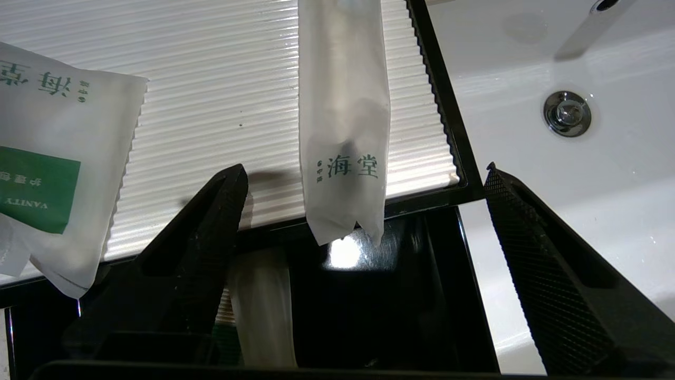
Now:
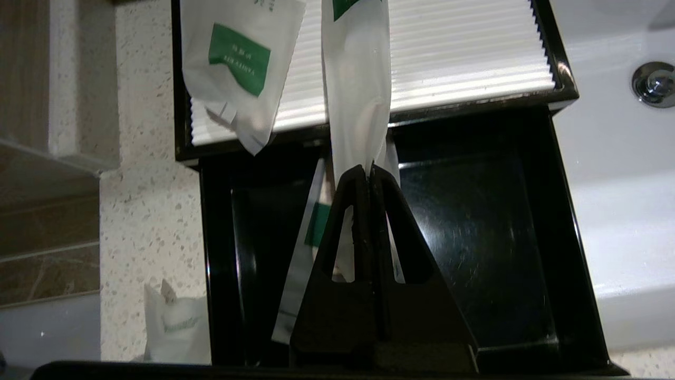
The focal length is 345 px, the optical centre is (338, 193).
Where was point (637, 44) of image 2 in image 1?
[545, 73]
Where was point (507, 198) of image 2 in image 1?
[421, 288]
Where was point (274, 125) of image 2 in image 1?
[105, 254]
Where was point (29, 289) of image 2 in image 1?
out of view
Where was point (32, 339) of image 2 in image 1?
out of view
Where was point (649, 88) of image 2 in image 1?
[559, 118]
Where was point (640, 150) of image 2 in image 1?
[555, 182]
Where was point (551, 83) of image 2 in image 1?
[455, 178]
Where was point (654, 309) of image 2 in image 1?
hidden
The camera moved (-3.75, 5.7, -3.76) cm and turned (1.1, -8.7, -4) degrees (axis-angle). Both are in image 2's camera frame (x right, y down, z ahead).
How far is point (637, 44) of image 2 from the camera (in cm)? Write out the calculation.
Match in image 1: (545, 73)
Lens distortion: small
Corrected for the turn = (545, 73) rotated by (-1.1, 8.7, 4) degrees = (631, 85)
Shift in y = 85 - 44 = 41 px
Pixels from centre = 85 - 193 = -108 px
Depth = (focal length × move down - pixels from centre × move ahead) / shift = (345 × 5.7 - (-108) × (-3.76)) / 41 = (1966.5 - 406.08) / 41 = 1560.42 / 41 = 38.1 cm
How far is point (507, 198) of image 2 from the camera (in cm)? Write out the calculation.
Match in image 1: (421, 288)
Lens distortion: small
Corrected for the turn = (421, 288) rotated by (-1.1, 8.7, 4) degrees = (472, 308)
Shift in y = 308 - 198 = 110 px
Pixels from centre = 308 - 193 = 115 px
Depth = (focal length × move down - pixels from centre × move ahead) / shift = (345 × 5.7 - 115 × (-3.76)) / 110 = (1966.5 - (-432.4)) / 110 = 2398.9 / 110 = 21.8 cm
